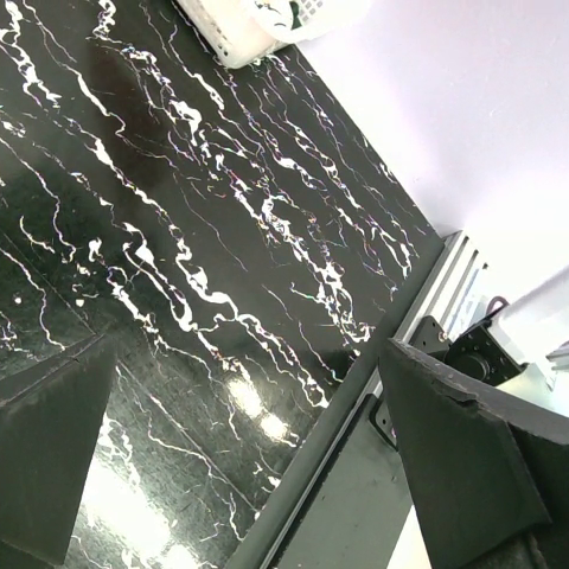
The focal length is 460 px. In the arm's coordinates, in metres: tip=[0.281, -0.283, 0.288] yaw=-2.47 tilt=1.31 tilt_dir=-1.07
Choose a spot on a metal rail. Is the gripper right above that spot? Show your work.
Metal rail: pixel (345, 474)
Where the gripper would land: (62, 424)
Offset right in the image ≈ 0.298 m
Offset up in the image ≈ -0.033 m
Image right, in the arm's axes = (cos(yaw), sin(yaw)) = (cos(-2.47), sin(-2.47)) = (-0.783, -0.622)
Image up, in the arm's axes = (-sin(yaw), cos(yaw)) = (0.622, -0.783)
Move = offset right × image right + offset up × image up = 0.298 × (-0.783, -0.622) + (-0.033) × (0.622, -0.783) = (-0.254, -0.160) m
New position = tip + move = (0.281, -0.283) + (-0.254, -0.160) = (0.027, -0.443) m
Length of the move = √((-0.254)² + (-0.160)²) = 0.300 m
Lined up (within 0.02 m)? 0.300 ≥ 0.02, so no
